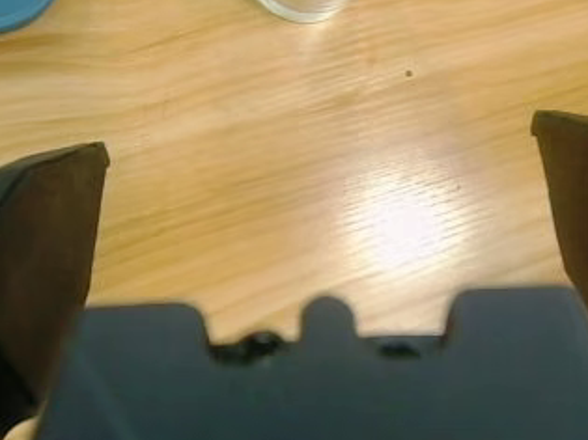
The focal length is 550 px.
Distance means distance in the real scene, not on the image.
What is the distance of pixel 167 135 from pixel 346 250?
0.108 metres

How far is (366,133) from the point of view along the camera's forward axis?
0.959 feet

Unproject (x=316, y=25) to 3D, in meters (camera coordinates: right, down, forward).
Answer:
(0.012, -0.103, 0.287)

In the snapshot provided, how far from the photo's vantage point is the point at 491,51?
12.19 inches

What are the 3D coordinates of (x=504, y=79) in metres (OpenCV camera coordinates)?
(0.122, -0.081, 0.311)

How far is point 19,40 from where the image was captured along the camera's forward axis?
254mm

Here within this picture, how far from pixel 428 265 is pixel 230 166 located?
0.119 metres

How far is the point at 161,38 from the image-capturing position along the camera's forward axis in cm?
26.8

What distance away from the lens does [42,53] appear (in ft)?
0.841

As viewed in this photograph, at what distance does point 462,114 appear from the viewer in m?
0.305

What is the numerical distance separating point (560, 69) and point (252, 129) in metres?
0.189

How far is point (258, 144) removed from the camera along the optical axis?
27.9cm

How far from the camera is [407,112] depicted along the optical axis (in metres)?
0.298

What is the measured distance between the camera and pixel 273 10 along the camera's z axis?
278 millimetres

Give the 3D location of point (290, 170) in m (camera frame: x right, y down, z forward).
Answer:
(-0.002, -0.026, 0.283)

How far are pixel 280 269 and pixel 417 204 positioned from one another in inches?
3.25
